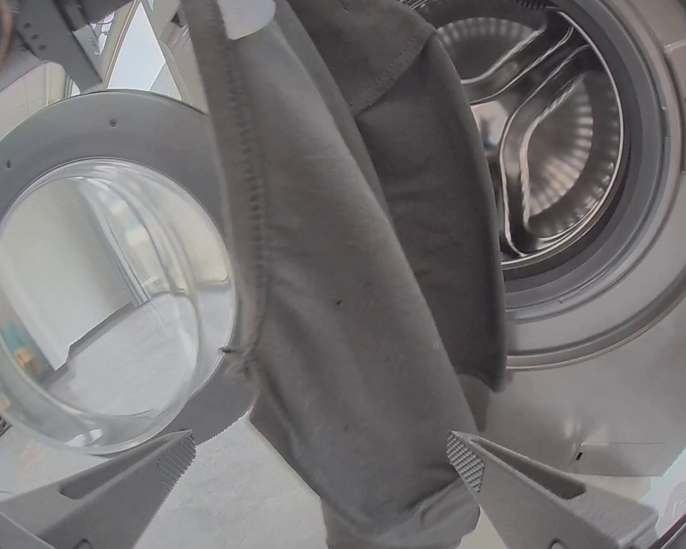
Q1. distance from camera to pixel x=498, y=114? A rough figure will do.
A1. 15 inches

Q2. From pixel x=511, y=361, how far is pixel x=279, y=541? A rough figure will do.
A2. 19 inches

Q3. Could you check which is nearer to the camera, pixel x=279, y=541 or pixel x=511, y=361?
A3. Pixel x=511, y=361

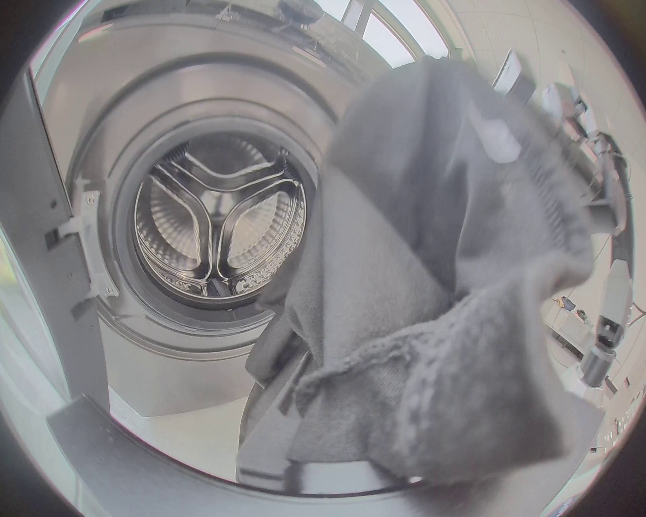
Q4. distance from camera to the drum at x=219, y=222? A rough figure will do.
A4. 17 inches

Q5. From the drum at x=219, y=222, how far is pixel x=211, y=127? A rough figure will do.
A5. 14 inches

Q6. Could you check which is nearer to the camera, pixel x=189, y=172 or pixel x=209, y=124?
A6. Pixel x=209, y=124

